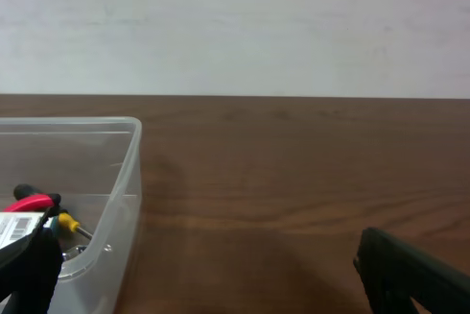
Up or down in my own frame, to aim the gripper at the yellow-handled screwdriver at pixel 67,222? down
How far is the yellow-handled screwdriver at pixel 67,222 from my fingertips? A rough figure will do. approx 27 cm
